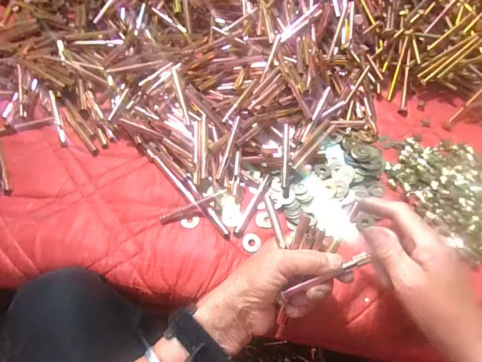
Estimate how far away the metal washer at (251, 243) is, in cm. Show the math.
Opposite edges: (251, 233), (251, 253)
True size: about 2.4 cm
Size in pixels = 253 - 233 = 20 px
Focal length: about 330 px
Distance = focal length * true size / size in pixels = 330 * 2.4 / 20 = 39.6 cm
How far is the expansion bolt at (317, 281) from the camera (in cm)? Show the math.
Opposite edges: (283, 298), (370, 255)
True size: about 8.8 cm
Size in pixels = sqrt((370 - 283)^2 + (298 - 255)^2) = 97 px
Distance = focal length * true size / size in pixels = 330 * 8.8 / 97 = 29.9 cm
